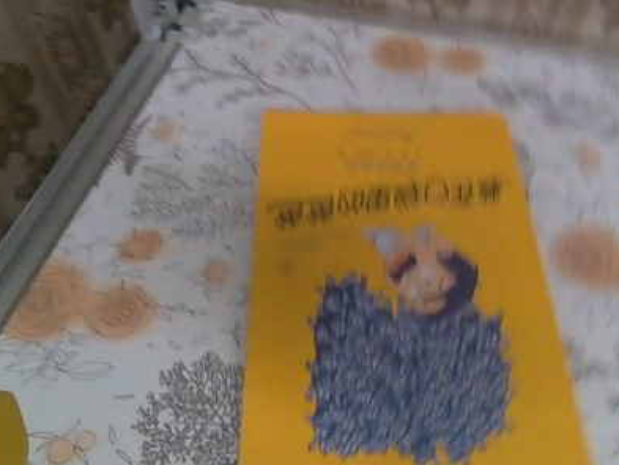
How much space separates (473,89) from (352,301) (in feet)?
0.584

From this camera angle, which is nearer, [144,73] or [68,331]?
[68,331]

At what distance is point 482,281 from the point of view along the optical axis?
0.299 m

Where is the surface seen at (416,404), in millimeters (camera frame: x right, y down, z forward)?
(46, 73, 267)

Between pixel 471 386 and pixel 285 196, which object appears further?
pixel 285 196

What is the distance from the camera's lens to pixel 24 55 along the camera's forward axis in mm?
373

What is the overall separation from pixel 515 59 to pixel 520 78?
0.018 meters

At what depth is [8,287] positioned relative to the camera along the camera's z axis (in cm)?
33.0

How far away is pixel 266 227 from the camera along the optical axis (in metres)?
0.315

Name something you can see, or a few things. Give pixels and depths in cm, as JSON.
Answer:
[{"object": "thin yellow paperback book", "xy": [413, 300], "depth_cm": 29.4}]

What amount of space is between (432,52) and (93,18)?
9.48 inches

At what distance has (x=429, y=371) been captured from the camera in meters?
0.274

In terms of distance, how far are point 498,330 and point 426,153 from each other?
0.357 feet

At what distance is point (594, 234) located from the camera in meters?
0.325

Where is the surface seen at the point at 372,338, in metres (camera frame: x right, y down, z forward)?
(0.029, 0.048, 0.284)

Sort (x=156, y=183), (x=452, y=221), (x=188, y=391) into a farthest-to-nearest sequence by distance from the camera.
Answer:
(x=156, y=183) → (x=452, y=221) → (x=188, y=391)

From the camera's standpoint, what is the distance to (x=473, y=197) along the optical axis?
1.069ft

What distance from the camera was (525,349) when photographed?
0.278 meters
